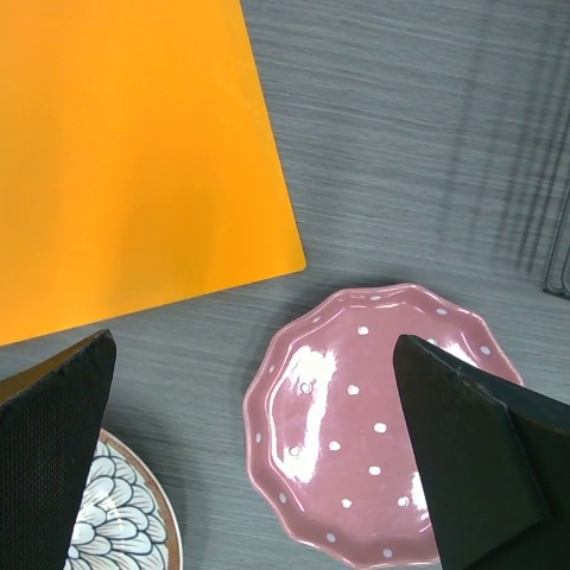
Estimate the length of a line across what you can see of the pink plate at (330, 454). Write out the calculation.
Actual size: about 19.3 cm
Edge pixels: (308, 544), (429, 292)
Size in the image = sqrt((429 - 308)^2 + (544 - 292)^2) = 280 px
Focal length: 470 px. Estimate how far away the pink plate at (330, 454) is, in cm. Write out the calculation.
Depth = focal length * actual size / size in the image = 470 * 19.3 / 280 = 32.4 cm
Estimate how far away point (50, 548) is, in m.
0.104
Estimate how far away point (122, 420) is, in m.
0.340
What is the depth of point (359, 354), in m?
0.332
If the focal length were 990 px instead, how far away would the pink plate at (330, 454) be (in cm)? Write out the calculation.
Depth = focal length * actual size / size in the image = 990 * 19.3 / 280 = 68.2 cm
